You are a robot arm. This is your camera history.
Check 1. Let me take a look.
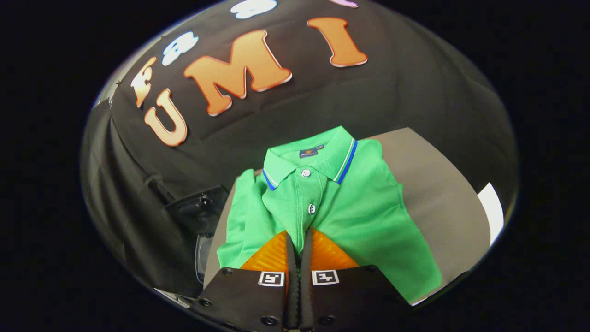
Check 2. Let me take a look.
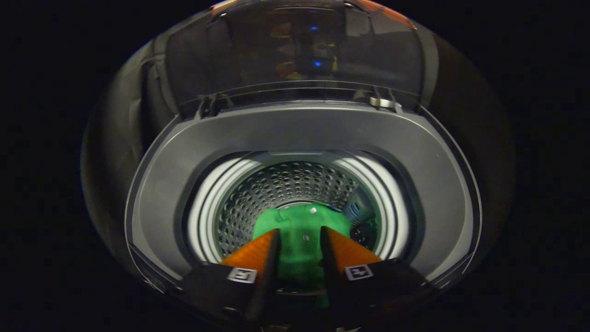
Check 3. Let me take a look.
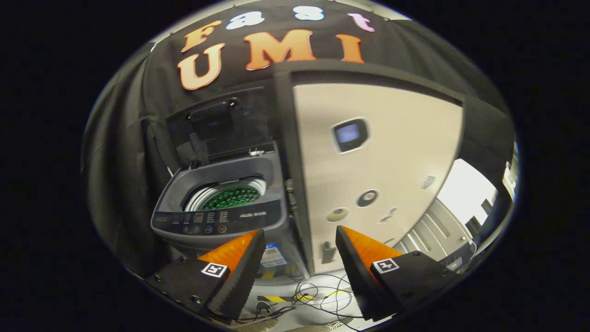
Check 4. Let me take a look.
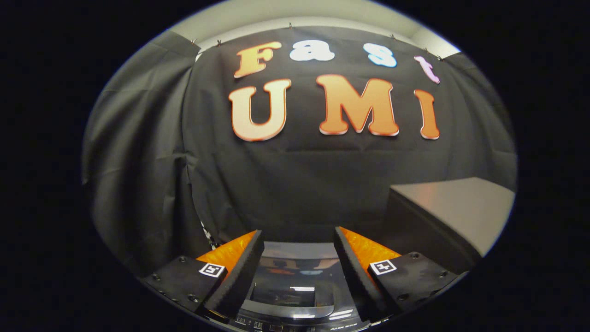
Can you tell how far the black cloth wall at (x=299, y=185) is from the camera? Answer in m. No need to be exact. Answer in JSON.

{"result_m": 0.65}

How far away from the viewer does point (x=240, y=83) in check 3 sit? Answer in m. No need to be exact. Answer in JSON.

{"result_m": 0.60}

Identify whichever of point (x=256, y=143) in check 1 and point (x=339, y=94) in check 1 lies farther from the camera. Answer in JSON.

{"result": "point (x=256, y=143) in check 1"}

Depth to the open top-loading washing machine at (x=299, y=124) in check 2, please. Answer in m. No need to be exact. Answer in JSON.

{"result_m": 0.18}

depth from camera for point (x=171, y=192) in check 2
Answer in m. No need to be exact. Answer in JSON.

{"result_m": 0.16}

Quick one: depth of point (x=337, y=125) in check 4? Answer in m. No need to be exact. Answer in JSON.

{"result_m": 0.59}

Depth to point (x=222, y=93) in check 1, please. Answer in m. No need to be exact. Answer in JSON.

{"result_m": 0.49}

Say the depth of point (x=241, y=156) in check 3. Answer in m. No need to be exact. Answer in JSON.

{"result_m": 0.47}

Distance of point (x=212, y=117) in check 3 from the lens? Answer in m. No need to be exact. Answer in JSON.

{"result_m": 0.38}

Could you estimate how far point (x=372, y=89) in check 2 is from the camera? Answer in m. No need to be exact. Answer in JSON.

{"result_m": 0.16}

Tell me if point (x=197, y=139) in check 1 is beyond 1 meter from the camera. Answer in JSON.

{"result": false}

